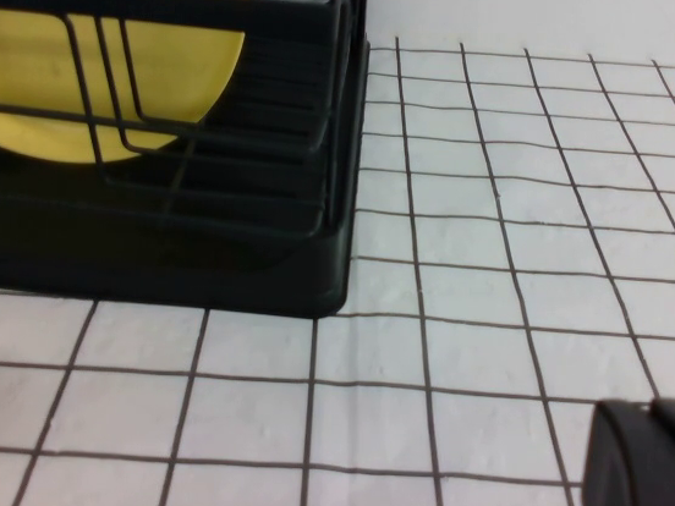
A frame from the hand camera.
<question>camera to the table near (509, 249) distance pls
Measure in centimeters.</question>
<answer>41.4 cm, roughly.</answer>
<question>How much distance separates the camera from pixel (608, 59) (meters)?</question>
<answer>Depth: 0.618 m.</answer>
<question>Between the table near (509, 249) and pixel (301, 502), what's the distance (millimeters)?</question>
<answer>roughly 193 mm</answer>
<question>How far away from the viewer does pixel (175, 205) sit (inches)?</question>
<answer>The depth is 15.0 in.</answer>
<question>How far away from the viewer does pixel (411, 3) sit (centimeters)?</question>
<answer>That's 58.9 cm.</answer>
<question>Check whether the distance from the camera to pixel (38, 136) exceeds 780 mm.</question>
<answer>No</answer>
